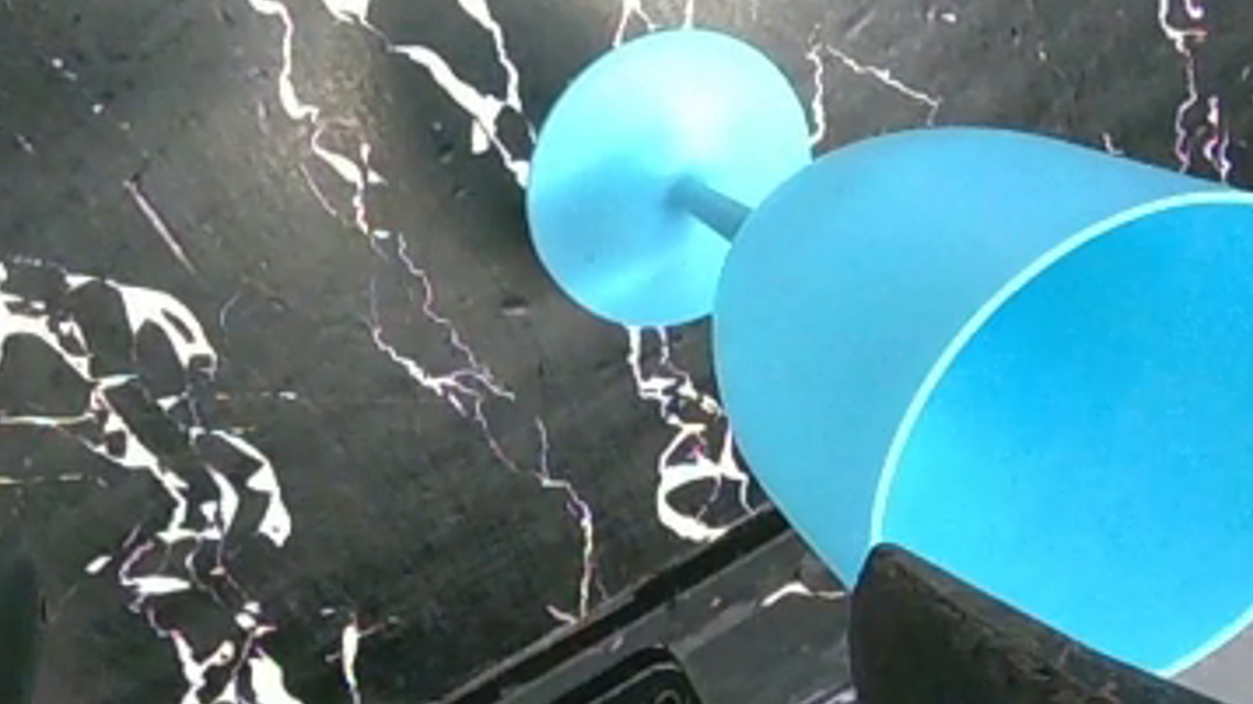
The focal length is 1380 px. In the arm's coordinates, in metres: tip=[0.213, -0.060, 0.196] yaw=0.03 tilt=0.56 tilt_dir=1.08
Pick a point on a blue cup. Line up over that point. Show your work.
Blue cup: at (1076, 373)
Where the gripper would land: (213, 187)
Error right in the image ≈ 0.133 m
Error up in the image ≈ -0.013 m
Image right, in the arm's axes = (cos(yaw), sin(yaw)) = (cos(0.03), sin(0.03)) = (1.000, 0.030)
Image up, in the arm's axes = (-sin(yaw), cos(yaw)) = (-0.030, 1.000)
Move = error right × image right + error up × image up = 0.133 × (1.000, 0.030) + (-0.013) × (-0.030, 1.000) = (0.133, -0.009) m
Goal = tip + move = (0.213, -0.060) + (0.133, -0.009) = (0.346, -0.069) m
Distance to move = √(0.133² + (-0.009)²) = 0.133 m
Lined up already (within 0.02 m)? 0.133 ≥ 0.02, so no
